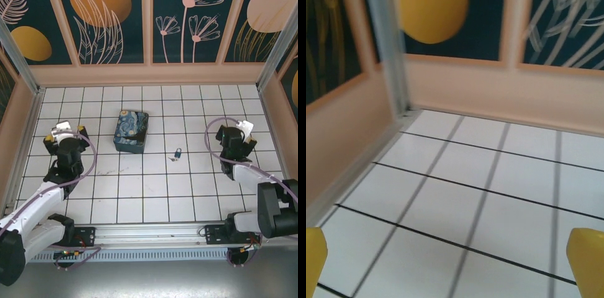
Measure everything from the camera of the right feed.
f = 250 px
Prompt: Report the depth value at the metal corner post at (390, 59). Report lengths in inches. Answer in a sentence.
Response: The metal corner post at (390, 59) lies at roughly 21.1 in from the camera.

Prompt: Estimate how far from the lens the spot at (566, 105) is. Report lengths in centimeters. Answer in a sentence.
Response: Seen from the camera, the spot at (566, 105) lies at a depth of 50.2 cm.

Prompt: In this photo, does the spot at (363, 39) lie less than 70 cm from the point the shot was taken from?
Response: Yes.

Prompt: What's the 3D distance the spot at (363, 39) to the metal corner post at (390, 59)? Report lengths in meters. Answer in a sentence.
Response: The distance of the spot at (363, 39) from the metal corner post at (390, 59) is about 0.079 m.

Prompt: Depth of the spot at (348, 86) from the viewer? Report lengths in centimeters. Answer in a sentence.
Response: Seen from the camera, the spot at (348, 86) lies at a depth of 45.0 cm.

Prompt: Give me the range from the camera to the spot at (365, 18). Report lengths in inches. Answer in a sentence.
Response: From the viewpoint of this photo, the spot at (365, 18) is 18.1 in away.

